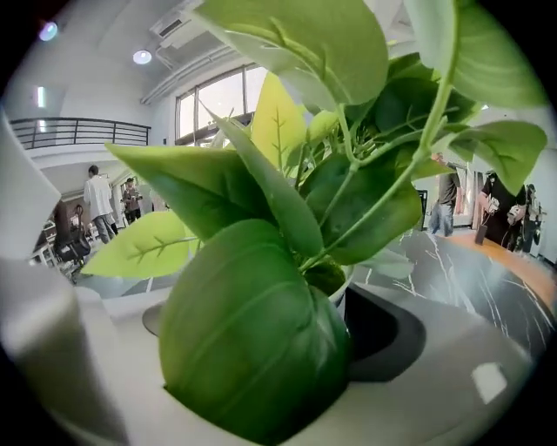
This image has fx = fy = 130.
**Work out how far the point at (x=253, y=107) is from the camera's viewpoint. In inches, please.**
103.1 in

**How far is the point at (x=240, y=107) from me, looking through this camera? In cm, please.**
265.7 cm

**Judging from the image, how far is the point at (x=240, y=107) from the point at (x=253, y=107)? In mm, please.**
362 mm

